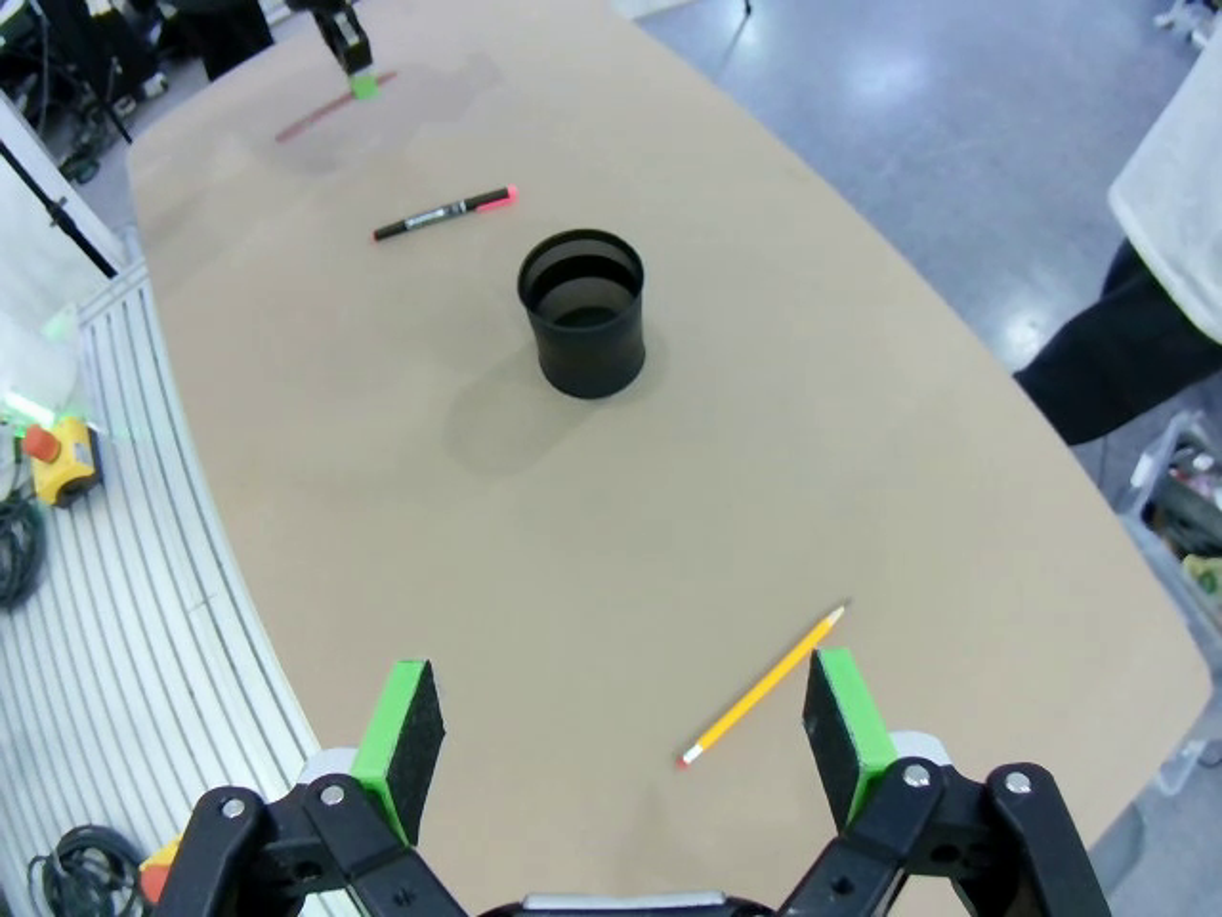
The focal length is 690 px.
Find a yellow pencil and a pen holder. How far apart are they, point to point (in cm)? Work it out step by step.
Yellow pencil: pixel (791, 660), depth ≈ 43.9 cm
Pen holder: pixel (583, 276), depth ≈ 49.1 cm
Gap in the image plane ≈ 30.2 cm
Depth gap = 49.1 − 43.9 = 5.2 cm
Distance = √(gap in the image plane² + depth gap²) = √(30.2² + 5.2²) = 30.6 cm
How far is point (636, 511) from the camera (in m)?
0.49
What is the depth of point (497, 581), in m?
0.47
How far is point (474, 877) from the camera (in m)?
0.40
